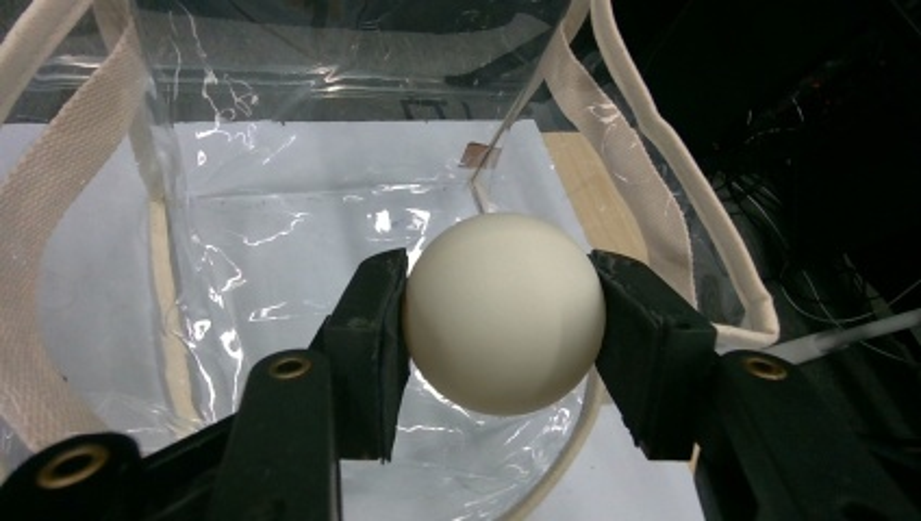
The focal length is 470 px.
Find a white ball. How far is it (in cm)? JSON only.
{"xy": [502, 311], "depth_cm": 8.2}
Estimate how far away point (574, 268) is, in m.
0.088
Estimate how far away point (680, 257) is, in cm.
22.1
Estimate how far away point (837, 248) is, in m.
1.302
